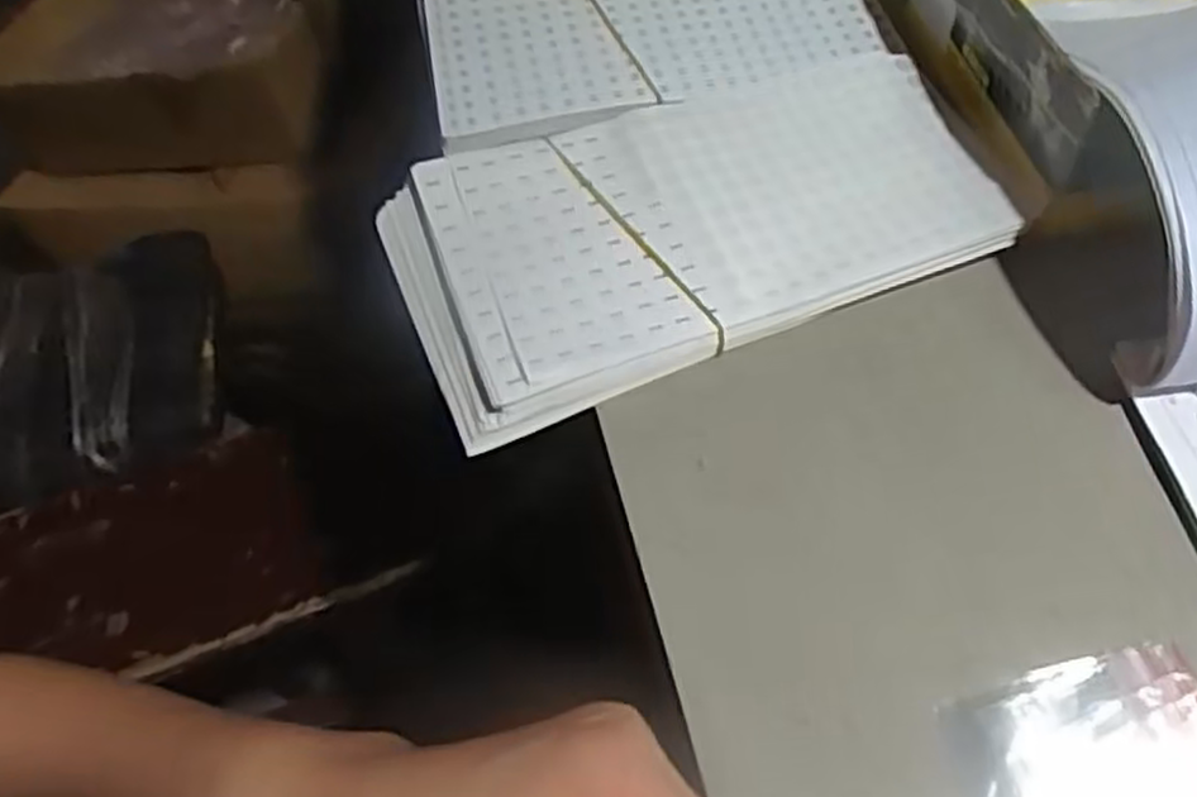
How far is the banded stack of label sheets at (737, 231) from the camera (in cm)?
40.4
